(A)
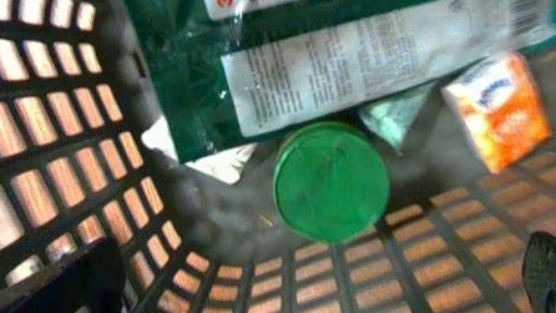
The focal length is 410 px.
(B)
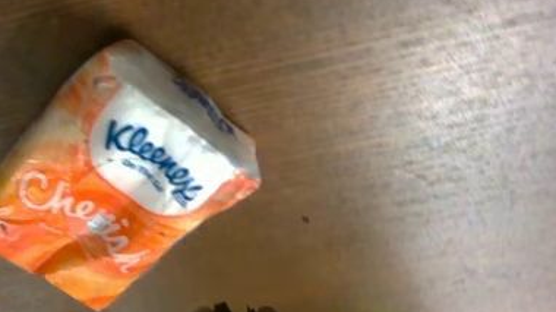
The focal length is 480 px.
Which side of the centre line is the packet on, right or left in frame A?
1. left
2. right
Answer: 2.
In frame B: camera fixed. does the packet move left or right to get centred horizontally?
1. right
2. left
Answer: 1.
